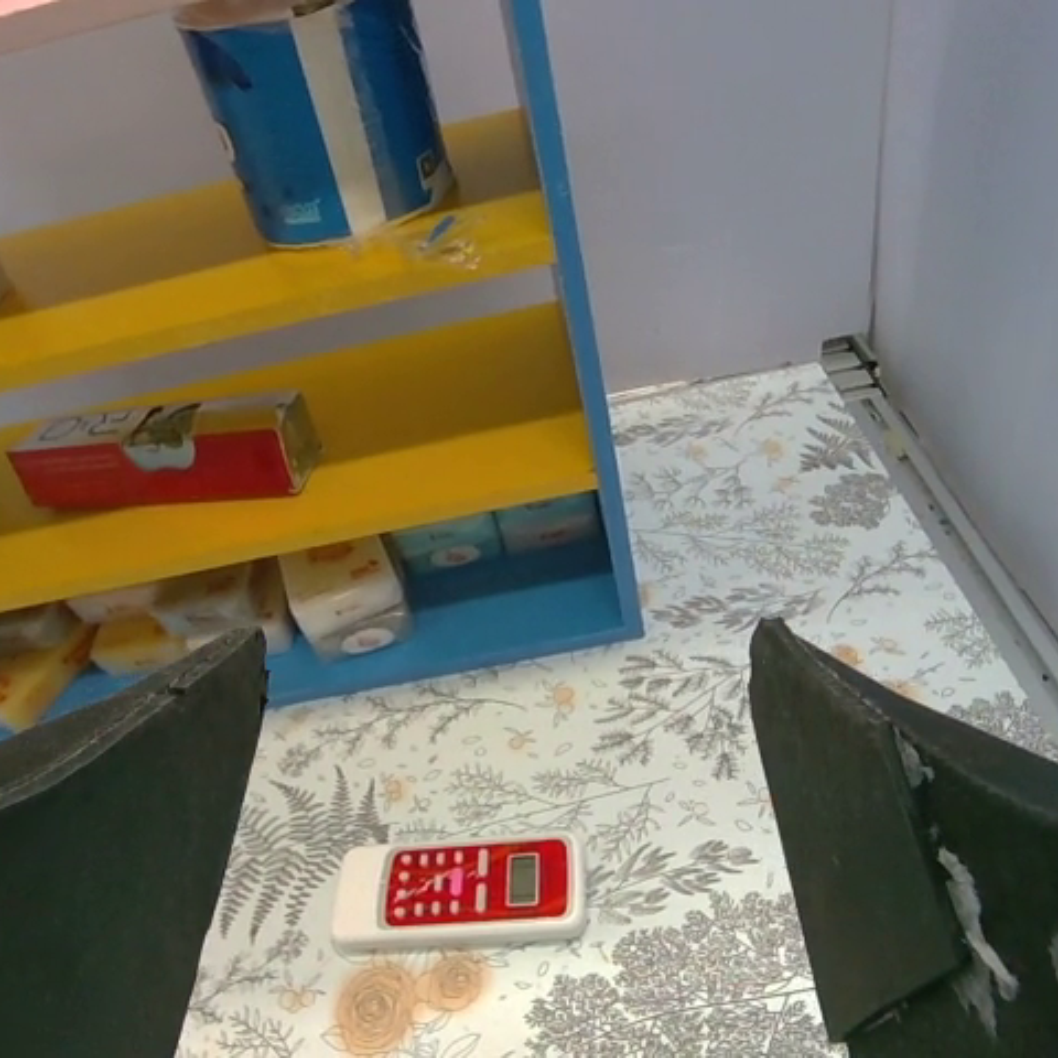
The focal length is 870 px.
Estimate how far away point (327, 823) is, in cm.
51.0
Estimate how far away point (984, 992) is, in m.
0.076
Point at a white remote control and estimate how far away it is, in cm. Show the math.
Location: (457, 893)
Edges: (335, 902), (584, 886)
Span in the image = √((584 - 335)² + (902 - 886)²) = 250 px
Actual span ≈ 13.2 cm
Depth = focal length × actual span / span in the image = 870 × 13.2 / 250 = 45.9 cm
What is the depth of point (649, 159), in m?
0.650
